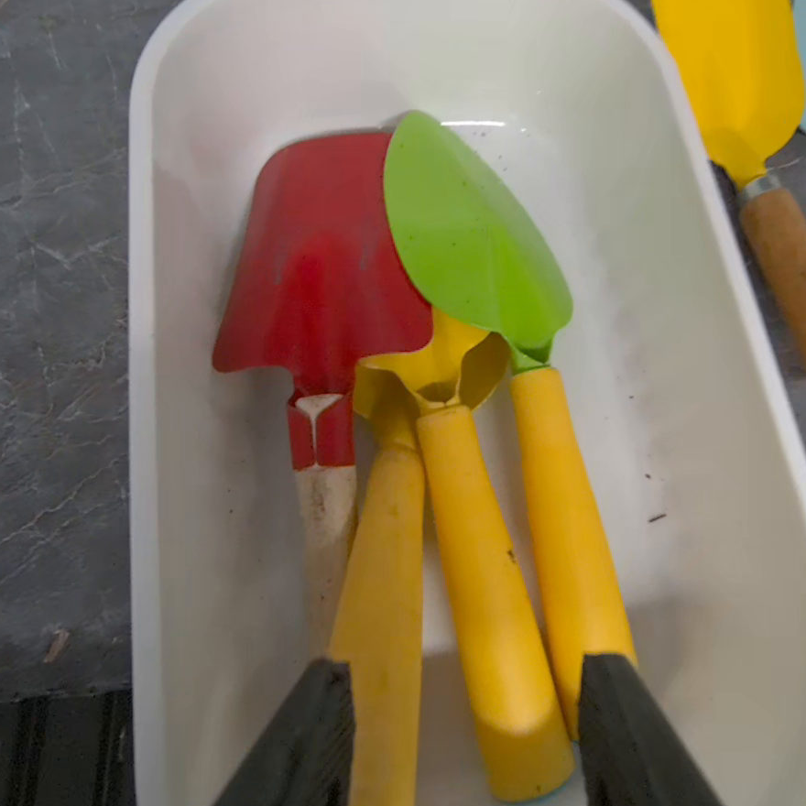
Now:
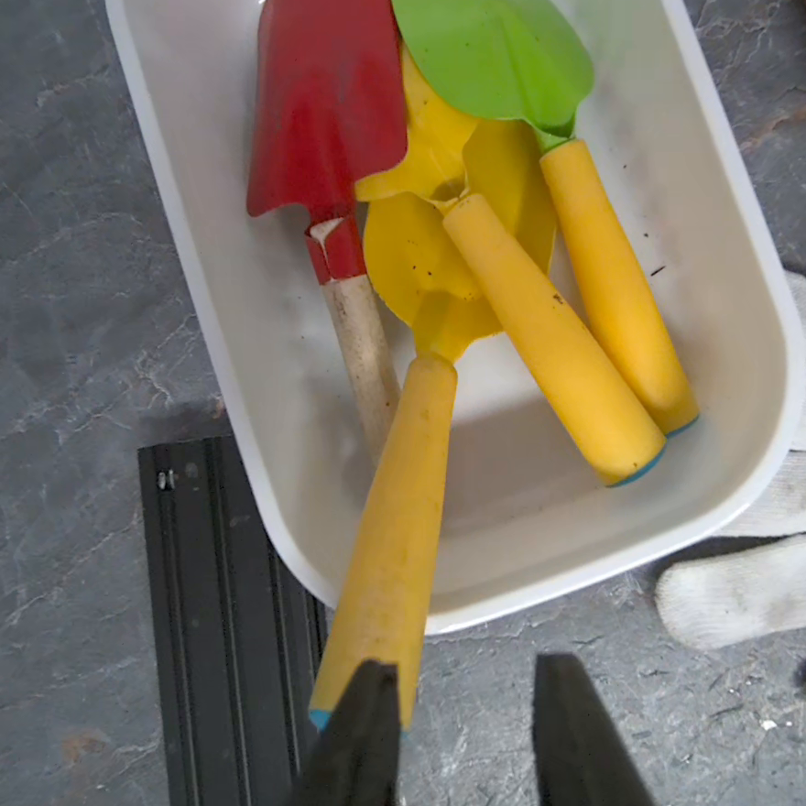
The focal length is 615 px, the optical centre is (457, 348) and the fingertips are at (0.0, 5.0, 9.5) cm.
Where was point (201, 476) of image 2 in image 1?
[4, 762]
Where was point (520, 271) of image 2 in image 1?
[486, 502]
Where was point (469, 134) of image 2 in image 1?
[470, 334]
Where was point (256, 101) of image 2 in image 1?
[243, 253]
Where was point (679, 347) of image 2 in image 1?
[661, 615]
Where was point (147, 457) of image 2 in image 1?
out of view
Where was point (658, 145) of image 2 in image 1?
[674, 382]
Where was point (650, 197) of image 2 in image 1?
[657, 436]
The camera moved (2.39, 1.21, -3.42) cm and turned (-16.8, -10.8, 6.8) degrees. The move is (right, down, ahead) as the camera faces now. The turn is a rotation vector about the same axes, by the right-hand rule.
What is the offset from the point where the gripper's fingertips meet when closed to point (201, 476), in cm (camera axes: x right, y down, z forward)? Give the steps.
Same point in image 1: (4, 762)
Lens distortion: small, but non-square pixels can throw off triangulation
Estimated depth: about 22.9 cm
Right of the camera: about -9.5 cm
Down from the camera: about 4.5 cm
Offset = (right, down, depth) - fingertips = (-9.5, 4.5, 22.9) - (0.0, 5.0, 9.5) = (-9.5, -0.5, 13.4) cm
If I closed now, would that point be between the fingertips? no
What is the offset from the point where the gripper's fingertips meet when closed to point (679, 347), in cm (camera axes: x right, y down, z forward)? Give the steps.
Same point in image 1: (661, 615)
Lens distortion: small
Corrected for the turn = (661, 615) rotated by (16.8, 10.8, -6.8) degrees = (799, 401)
Parallax in x = 799 - 679 = 120 px
Pixels from centre = 799 - 457 = 342 px
Depth = (focal length * move right - pixels from centre * move ahead) / parallax = (615 * 2.39 - 342 * (-3.42)) / 120 = (1469.85 - (-1169.64)) / 120 = 2639.49 / 120 = 22.0 cm
Right of the camera = (x - centre x) * depth / focal length = (679 - 457) * 22.0 / 615 = 7.9 cm
Down from the camera = (y - centre y) * depth / focal length = (347 - 348) * 22.0 / 615 = 0.0 cm
Offset = (right, down, depth) - fingertips = (7.9, 0.0, 22.0) - (0.0, 5.0, 9.5) = (7.9, -5.0, 12.5) cm
If I closed now, would that point be between the fingertips? no
